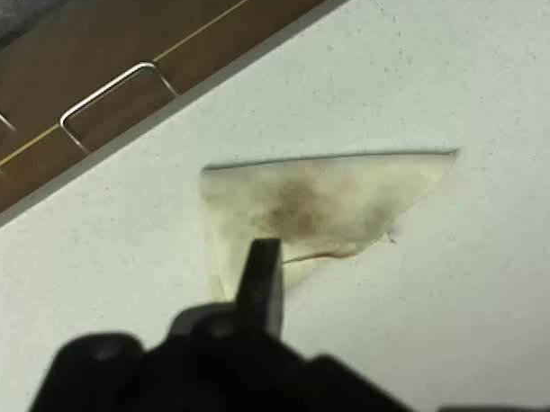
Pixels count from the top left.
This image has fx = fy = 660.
Operator: Tell me whether the towel near column 328, row 196 is closer to the camera than pixel column 450, row 375. (Y/N)
Robot: Y
Operator: Camera-to-pixel column 347, row 228 range, in centimetres?
Robot: approx. 55.7 centimeters
Operator: Compute the depth of pixel column 129, row 23 in camera coordinates. Use centimetres.
Robot: approx. 81.9 centimeters
Operator: Which lies at the greater depth: pixel column 513, row 31 or pixel column 370, row 308?
Robot: pixel column 370, row 308
Operator: If I drew a straight line from pixel column 370, row 308 to the towel near column 328, row 196, how long would it be, in centimetres?
Robot: approx. 16.5 centimeters
